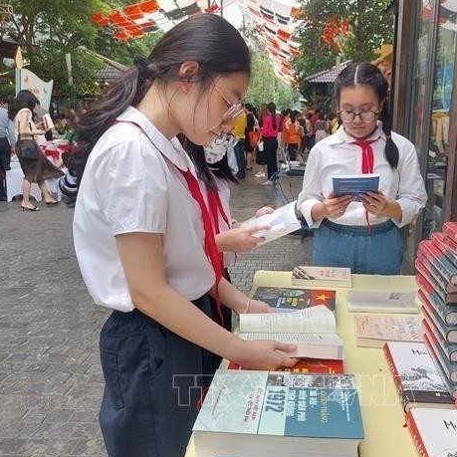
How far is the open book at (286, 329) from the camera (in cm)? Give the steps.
Edges: (238, 334), (341, 340)
Physical span ≈ 29.5 cm
Span in the image = √((341 − 238)² + (340 − 334)²) = 103 px
Focal length ≈ 510 px
Distance = focal length × physical span ÷ span in the image = 510 × 29.5 ÷ 103 = 146.1 cm
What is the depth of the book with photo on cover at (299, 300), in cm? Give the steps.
Edges: (252, 296), (335, 300)
Physical span ≈ 28.6 cm
Span in the image = √((335 − 252)² + (300 − 296)²) = 83 px
Distance = focal length × physical span ÷ span in the image = 510 × 28.6 ÷ 83 = 175.7 cm
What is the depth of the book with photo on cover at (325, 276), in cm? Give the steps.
Edges: (291, 275), (351, 278)
Physical span ≈ 24.2 cm
Span in the image = √((351 − 291)² + (278 − 275)²) = 60 px
Distance = focal length × physical span ÷ span in the image = 510 × 24.2 ÷ 60 = 205.7 cm
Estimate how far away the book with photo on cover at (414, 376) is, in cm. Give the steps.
Edges: (385, 344), (453, 403)
Physical span ≈ 22.1 cm
Span in the image = √((453 − 385)² + (403 − 344)²) = 90 px
Distance = focal length × physical span ÷ span in the image = 510 × 22.1 ÷ 90 = 125.2 cm
